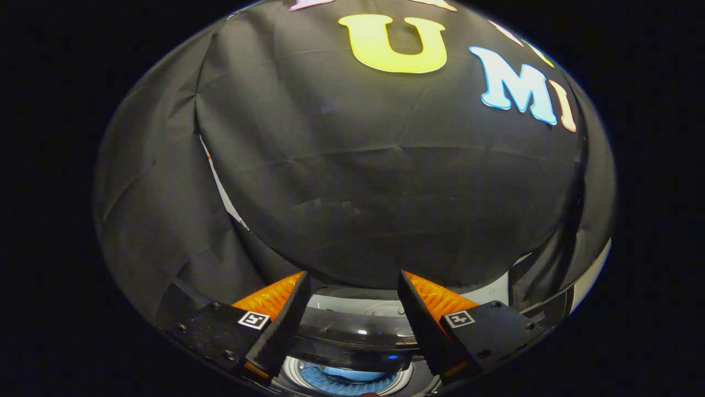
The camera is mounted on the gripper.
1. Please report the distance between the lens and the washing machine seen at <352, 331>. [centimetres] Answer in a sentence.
The washing machine seen at <352, 331> sits 22.5 centimetres from the camera.
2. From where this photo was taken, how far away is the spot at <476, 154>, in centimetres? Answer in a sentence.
The distance between the lens and the spot at <476, 154> is 46.8 centimetres.
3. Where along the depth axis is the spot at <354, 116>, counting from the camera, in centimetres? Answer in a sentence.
In camera coordinates, the spot at <354, 116> has a depth of 44.7 centimetres.
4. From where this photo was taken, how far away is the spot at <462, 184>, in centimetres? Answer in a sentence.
The spot at <462, 184> is at a depth of 52.9 centimetres.
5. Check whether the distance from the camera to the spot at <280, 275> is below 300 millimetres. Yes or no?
no
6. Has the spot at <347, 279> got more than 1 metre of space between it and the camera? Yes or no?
no
